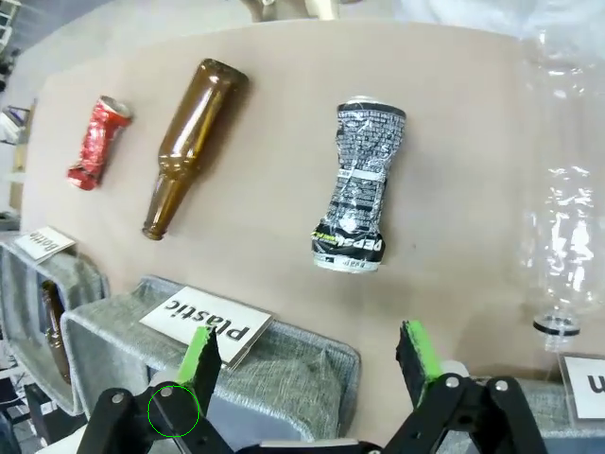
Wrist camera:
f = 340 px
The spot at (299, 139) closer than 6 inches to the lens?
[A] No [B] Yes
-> A
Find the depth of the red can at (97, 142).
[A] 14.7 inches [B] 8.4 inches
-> A
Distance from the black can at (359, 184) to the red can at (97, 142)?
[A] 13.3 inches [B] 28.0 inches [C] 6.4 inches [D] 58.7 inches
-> A
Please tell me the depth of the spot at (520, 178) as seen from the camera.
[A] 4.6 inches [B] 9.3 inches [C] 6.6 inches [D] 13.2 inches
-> B
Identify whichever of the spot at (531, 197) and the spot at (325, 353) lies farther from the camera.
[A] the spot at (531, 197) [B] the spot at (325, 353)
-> B
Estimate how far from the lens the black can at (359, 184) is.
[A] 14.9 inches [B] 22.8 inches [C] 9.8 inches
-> C
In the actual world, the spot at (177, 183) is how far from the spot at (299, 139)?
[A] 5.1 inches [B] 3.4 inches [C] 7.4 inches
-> A
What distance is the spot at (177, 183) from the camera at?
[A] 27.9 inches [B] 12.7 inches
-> B
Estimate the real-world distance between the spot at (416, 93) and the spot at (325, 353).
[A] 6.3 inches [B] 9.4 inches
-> B
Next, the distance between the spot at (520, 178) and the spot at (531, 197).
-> 0.7 inches
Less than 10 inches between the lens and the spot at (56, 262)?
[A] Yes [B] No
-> B
